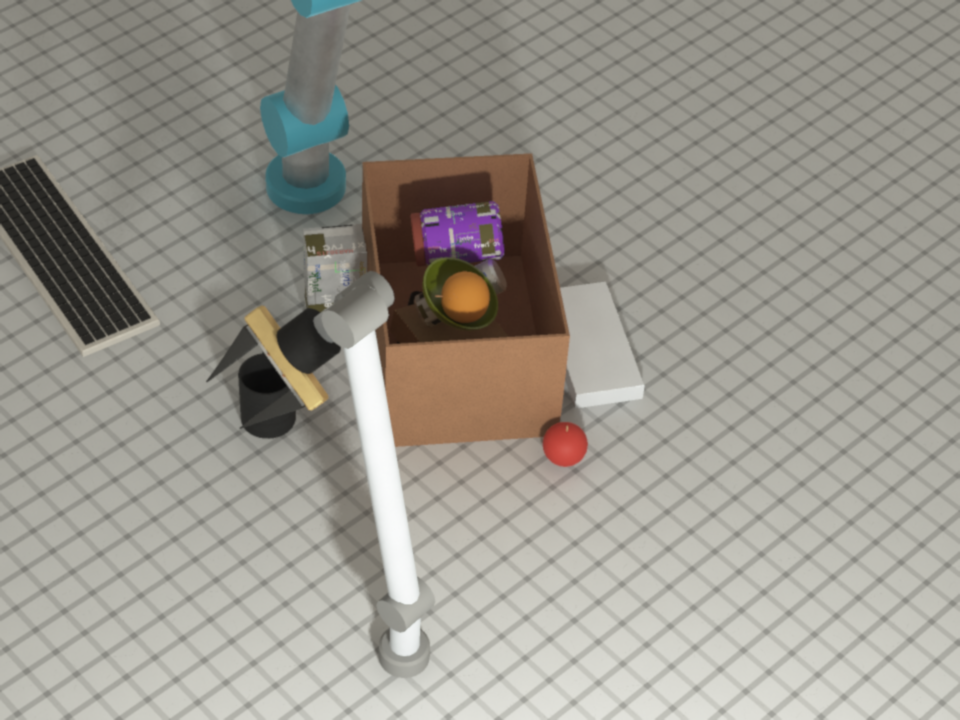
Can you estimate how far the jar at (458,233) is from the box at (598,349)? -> 0.3 m
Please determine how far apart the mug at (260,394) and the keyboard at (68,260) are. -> 0.5 m
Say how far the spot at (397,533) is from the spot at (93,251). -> 0.9 m
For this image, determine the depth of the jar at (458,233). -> 3.1 m
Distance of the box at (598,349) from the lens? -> 3.2 m
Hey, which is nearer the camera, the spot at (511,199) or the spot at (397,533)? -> the spot at (397,533)
